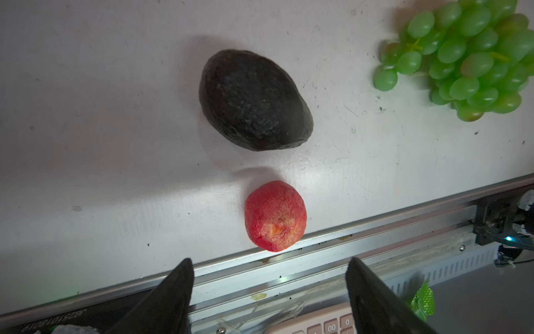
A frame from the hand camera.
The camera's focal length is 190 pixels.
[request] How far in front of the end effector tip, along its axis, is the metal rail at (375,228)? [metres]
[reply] about 0.115 metres
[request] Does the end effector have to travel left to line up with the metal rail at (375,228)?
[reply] no
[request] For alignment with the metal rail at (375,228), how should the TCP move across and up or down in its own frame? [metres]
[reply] right 0.139 metres, then down 0.088 metres
